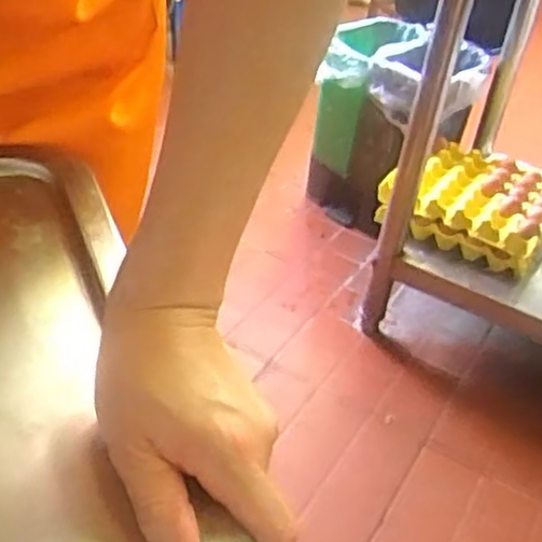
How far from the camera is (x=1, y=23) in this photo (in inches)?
17.28

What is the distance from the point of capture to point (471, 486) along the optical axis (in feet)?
3.761

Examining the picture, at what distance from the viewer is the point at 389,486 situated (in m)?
1.182

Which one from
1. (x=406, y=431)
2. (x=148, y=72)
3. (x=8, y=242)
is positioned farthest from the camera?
(x=406, y=431)

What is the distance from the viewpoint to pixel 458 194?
1335mm

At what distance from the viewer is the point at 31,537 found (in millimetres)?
299

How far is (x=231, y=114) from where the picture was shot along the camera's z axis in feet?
1.079

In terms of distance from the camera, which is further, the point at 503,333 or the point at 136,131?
the point at 503,333

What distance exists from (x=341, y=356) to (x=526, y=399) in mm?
335

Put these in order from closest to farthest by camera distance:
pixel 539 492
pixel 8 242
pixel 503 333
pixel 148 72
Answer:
pixel 8 242 → pixel 148 72 → pixel 539 492 → pixel 503 333

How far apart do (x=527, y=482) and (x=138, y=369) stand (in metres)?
0.971

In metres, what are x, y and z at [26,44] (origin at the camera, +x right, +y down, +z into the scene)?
(-0.148, -0.137, 0.458)

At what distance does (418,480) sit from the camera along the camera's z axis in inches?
45.94

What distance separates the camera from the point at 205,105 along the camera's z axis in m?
0.331

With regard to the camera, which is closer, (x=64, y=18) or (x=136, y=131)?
(x=64, y=18)

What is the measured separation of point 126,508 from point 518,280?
43.40 inches

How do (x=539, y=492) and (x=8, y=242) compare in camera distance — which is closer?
(x=8, y=242)

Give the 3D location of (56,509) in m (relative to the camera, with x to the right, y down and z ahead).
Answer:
(-0.088, 0.097, 0.309)

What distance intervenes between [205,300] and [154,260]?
2.9cm

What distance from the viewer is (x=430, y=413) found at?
1.247 m

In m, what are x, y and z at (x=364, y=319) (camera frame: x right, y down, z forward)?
(0.169, 0.088, 1.366)

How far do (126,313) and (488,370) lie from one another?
1.154 m

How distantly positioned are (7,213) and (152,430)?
0.226 metres
